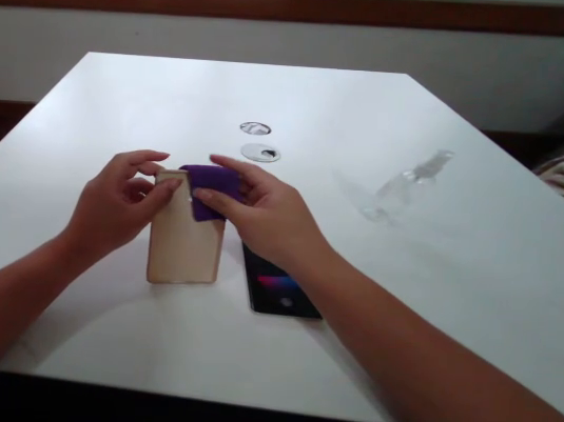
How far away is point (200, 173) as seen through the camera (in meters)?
0.315

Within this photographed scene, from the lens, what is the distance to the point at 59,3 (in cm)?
123.5

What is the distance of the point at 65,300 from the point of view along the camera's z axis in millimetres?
276

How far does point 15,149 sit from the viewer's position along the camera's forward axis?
0.428 meters

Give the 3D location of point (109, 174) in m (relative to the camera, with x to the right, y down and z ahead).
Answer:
(-0.144, -0.040, 0.258)

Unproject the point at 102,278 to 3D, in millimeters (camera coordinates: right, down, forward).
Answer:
(-168, 92, 294)

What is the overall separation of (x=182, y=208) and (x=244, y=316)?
6.26 inches

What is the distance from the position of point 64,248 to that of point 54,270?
26mm

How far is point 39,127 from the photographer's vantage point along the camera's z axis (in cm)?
48.6

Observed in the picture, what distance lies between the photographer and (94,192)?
25.7cm

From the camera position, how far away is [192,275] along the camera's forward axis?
363 mm

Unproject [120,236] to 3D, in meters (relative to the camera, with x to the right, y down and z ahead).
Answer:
(-0.142, 0.034, 0.280)

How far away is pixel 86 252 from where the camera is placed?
0.867 feet

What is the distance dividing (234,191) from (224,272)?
0.132 meters

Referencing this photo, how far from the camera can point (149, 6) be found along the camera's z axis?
1.502 meters
